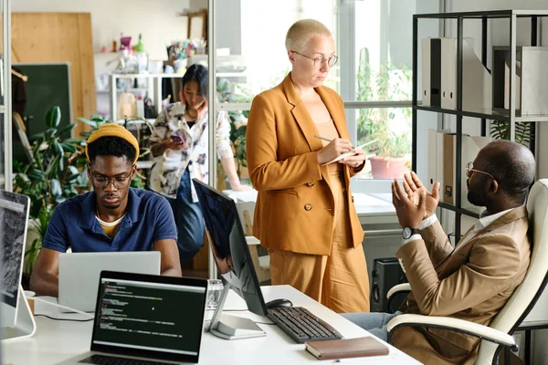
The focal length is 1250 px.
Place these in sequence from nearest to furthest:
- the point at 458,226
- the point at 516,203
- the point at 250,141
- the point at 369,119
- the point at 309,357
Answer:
the point at 309,357 → the point at 516,203 → the point at 250,141 → the point at 458,226 → the point at 369,119

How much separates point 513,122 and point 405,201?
1.29 m

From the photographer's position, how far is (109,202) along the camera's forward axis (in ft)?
14.5

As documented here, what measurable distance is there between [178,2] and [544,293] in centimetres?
1028

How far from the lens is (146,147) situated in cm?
1004

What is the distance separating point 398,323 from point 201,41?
6.57 meters

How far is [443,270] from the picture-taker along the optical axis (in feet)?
13.8

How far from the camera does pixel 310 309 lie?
4019mm

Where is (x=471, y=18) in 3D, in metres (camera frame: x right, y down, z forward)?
(1.09, -0.90, 6.86)

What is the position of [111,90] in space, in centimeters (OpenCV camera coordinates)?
(-168, -95, 1293)

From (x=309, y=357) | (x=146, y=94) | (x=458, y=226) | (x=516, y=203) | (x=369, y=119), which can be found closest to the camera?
(x=309, y=357)

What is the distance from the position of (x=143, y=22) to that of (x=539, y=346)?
9.27 meters

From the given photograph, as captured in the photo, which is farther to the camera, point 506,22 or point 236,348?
point 506,22

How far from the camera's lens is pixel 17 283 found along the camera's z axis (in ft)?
10.8

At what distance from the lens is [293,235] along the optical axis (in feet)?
16.9

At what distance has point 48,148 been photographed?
30.6 feet

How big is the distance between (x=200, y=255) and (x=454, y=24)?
2122mm

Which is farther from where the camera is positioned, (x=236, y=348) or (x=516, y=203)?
(x=516, y=203)

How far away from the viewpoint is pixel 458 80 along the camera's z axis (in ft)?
19.6

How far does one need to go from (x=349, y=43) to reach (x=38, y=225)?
9.32ft

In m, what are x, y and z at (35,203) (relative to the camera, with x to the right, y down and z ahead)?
(-1.73, 0.15, 9.04)

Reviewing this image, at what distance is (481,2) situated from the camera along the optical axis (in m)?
6.99

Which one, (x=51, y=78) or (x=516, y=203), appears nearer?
(x=516, y=203)
